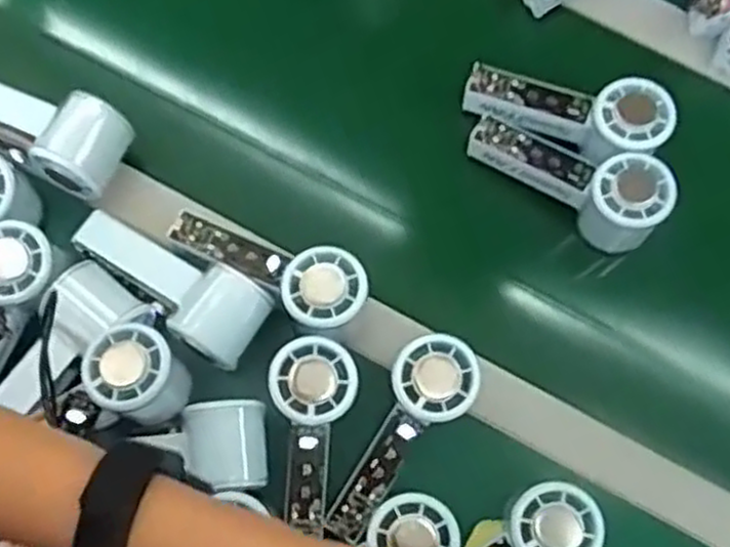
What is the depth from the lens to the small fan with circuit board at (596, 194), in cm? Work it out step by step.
Opposite edges: (466, 151), (677, 200)
Actual size parallel to the image plane ≈ 16.5 cm
Size in pixels = √((677 − 466)² + (200 − 151)²) = 217 px
Focal length ≈ 770 px
Distance from the camera = focal length × actual size ÷ size in pixels = 770 × 16.5 ÷ 217 = 58.5 cm
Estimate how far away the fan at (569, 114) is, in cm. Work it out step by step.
Opposite edges: (462, 106), (676, 126)
Actual size parallel to the image plane ≈ 16.5 cm
Size in pixels = √((676 − 462)² + (126 − 106)²) = 215 px
Distance from the camera = focal length × actual size ÷ size in pixels = 770 × 16.5 ÷ 215 = 59.1 cm
